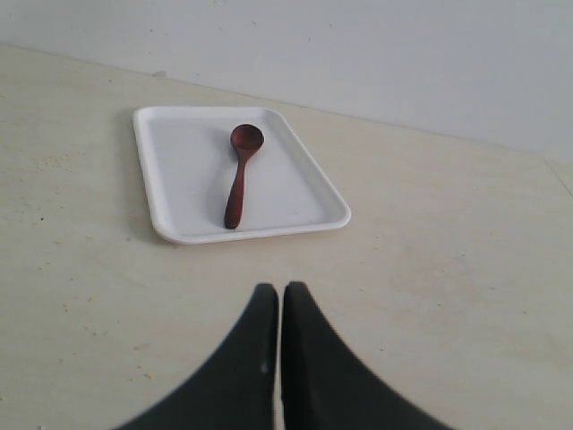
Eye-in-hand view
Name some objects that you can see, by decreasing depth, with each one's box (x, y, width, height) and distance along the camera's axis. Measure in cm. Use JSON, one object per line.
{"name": "dark brown wooden spoon", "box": [225, 124, 39, 105], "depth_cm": 51.9}
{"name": "white plastic tray", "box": [133, 107, 218, 137], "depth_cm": 49.6}

